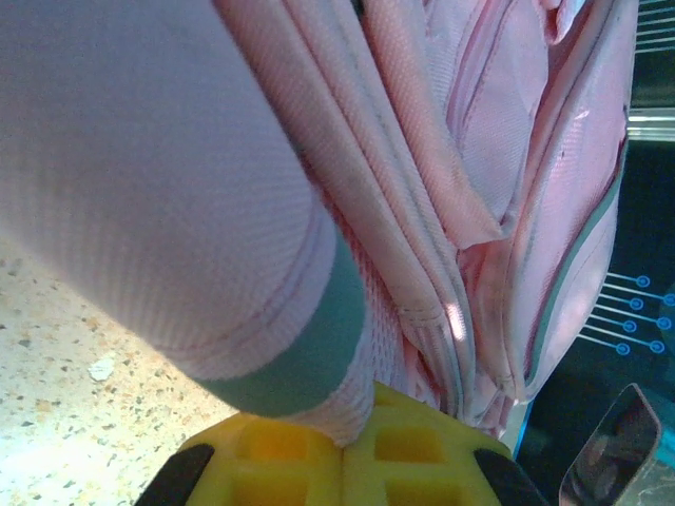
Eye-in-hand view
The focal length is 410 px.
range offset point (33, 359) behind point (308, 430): 0.054 m
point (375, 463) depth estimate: 0.059 m
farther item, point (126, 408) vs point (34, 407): point (126, 408)
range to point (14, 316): 0.116 m
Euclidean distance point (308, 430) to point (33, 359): 0.102 m
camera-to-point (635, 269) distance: 0.645 m
